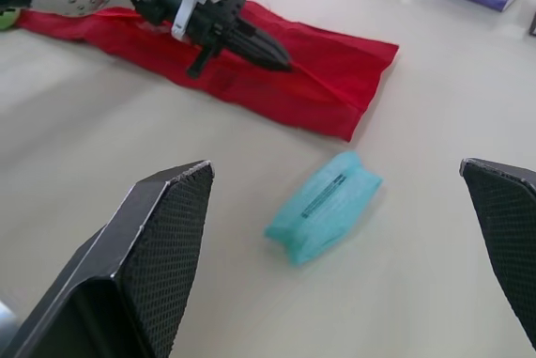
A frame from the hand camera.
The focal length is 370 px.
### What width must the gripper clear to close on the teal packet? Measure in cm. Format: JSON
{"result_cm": 5}

